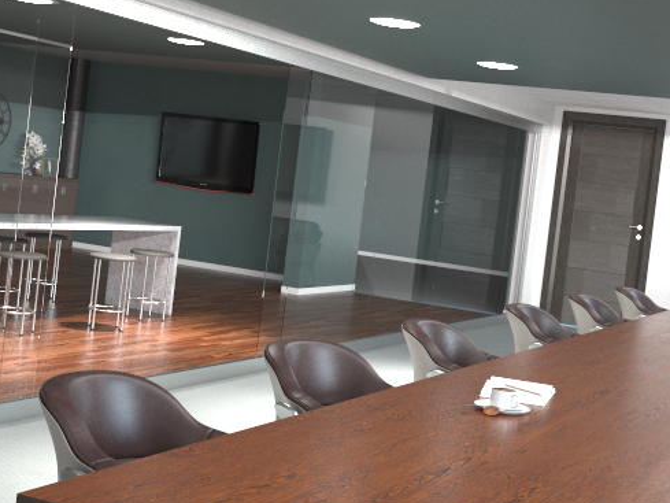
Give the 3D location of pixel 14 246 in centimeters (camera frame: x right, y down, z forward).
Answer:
(-139, -3, 537)

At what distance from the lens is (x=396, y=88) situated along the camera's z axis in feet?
28.6

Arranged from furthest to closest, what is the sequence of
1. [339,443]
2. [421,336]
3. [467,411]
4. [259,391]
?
[259,391]
[421,336]
[467,411]
[339,443]

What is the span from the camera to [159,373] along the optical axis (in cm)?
656

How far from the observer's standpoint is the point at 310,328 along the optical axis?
804cm

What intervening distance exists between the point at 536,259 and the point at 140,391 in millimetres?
9690

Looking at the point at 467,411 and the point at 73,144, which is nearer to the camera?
the point at 467,411

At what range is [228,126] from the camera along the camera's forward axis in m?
13.7

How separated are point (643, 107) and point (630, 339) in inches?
251

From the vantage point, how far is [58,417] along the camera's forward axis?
251 cm

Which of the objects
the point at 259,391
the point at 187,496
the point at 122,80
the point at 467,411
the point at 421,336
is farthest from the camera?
the point at 122,80

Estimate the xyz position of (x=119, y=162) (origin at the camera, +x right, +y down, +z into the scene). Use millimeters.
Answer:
(-2518, -1050, 14424)

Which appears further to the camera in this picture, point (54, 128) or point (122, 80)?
point (122, 80)

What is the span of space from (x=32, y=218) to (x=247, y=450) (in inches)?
130

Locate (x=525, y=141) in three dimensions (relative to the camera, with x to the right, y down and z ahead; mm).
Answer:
(1843, -1060, 11643)

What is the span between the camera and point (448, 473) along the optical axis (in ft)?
7.87

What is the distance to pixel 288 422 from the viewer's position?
2710 millimetres

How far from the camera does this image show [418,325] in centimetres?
443

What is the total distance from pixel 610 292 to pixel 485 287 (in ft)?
5.05

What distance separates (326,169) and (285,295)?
89 centimetres

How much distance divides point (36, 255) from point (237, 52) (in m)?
3.61

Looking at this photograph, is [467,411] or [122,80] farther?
[122,80]

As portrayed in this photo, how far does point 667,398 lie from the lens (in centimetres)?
365
